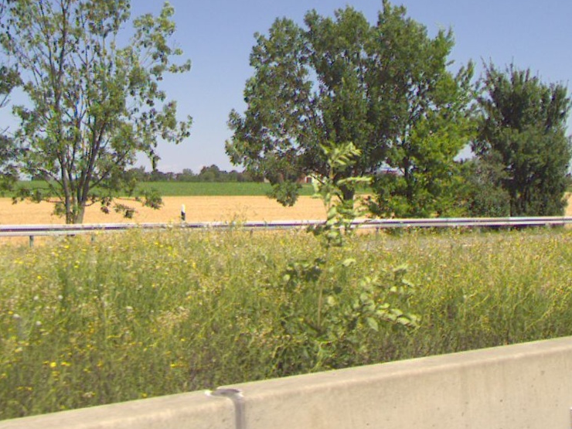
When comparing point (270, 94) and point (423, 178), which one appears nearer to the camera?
point (270, 94)

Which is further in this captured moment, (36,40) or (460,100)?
(460,100)

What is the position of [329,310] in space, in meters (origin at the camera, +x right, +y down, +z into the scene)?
(0.17, 0.39, 3.29)

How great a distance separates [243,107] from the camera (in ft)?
114

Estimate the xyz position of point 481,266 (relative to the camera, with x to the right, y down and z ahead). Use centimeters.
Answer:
(101, 26, 425)

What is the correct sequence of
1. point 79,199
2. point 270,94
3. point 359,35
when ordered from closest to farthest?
point 79,199
point 270,94
point 359,35

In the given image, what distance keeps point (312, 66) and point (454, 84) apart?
25.7 ft

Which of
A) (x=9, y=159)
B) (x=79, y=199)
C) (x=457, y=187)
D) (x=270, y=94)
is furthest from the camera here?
(x=457, y=187)

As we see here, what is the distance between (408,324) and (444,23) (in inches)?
1348

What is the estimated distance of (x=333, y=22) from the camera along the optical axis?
32.2 metres

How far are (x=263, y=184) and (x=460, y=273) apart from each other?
2798 cm

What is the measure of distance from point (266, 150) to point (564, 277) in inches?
1180

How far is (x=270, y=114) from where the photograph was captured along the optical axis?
31.4 m

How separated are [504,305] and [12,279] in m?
2.38

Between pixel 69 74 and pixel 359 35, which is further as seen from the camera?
pixel 359 35

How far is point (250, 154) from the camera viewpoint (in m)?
31.4

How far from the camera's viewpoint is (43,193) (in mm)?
25463

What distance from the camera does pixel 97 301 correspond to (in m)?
3.52

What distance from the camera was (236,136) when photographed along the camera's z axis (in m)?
31.3

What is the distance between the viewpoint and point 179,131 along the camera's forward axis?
27394mm

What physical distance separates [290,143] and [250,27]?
205 inches

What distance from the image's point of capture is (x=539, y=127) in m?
41.1

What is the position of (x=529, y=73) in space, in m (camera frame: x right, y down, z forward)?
(12.29, -7.02, 41.19)
